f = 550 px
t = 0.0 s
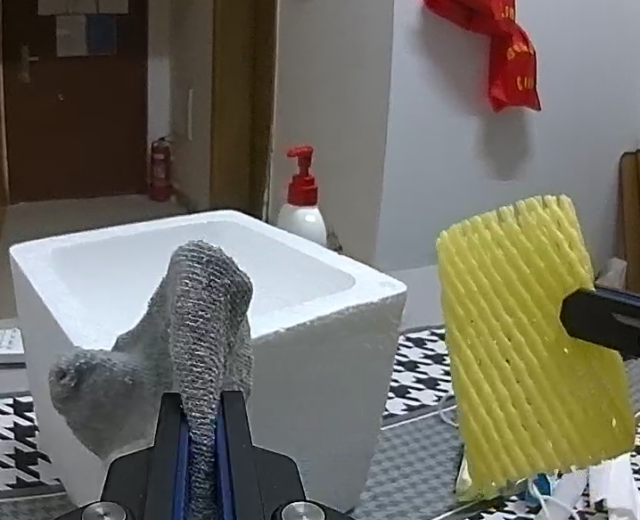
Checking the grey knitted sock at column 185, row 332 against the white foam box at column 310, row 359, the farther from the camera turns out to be the white foam box.
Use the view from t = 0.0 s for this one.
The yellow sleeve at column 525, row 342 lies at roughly 21.2 centimeters from the camera.
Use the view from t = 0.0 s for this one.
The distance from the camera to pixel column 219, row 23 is 271.7 centimeters.
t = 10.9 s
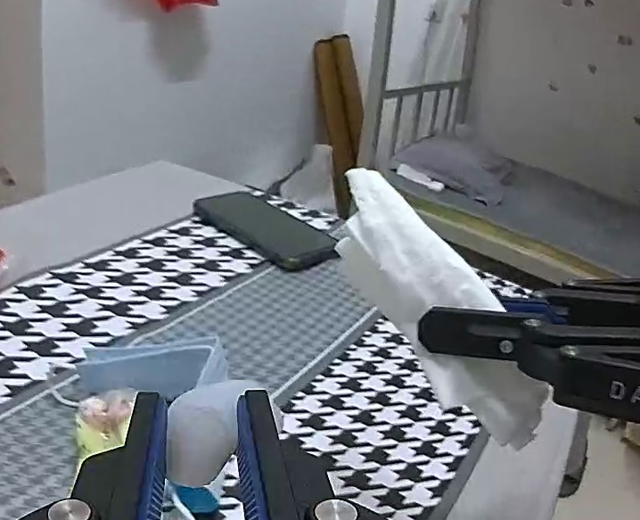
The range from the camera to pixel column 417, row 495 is 29.2 centimeters.
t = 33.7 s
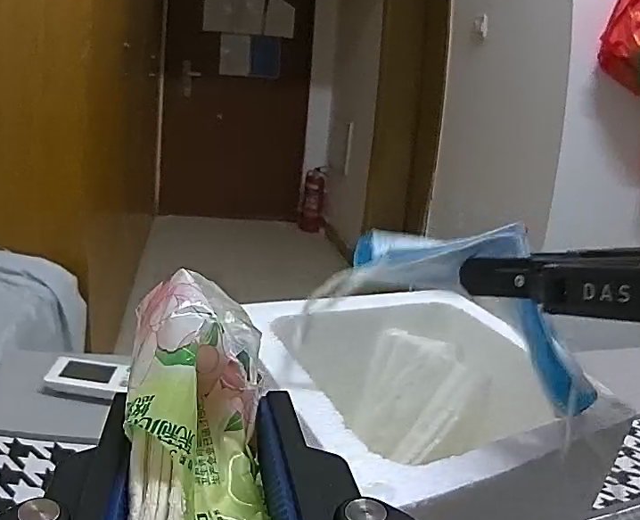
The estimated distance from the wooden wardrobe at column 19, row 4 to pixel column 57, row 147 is 39.6 centimeters.
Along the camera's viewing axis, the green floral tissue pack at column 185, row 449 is 8.6 centimeters out.
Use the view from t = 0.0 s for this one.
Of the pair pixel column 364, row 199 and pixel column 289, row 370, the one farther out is pixel column 364, row 199.
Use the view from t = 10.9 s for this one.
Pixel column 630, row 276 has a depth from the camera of 133.2 centimeters.
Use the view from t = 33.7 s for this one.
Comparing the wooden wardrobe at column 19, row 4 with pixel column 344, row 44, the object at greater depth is pixel column 344, row 44.
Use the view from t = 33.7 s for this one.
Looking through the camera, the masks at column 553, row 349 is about 24.7 centimeters away.
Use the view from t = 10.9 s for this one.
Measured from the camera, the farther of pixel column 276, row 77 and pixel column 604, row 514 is pixel column 276, row 77.
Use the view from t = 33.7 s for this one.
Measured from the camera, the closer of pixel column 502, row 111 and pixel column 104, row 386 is pixel column 104, row 386.
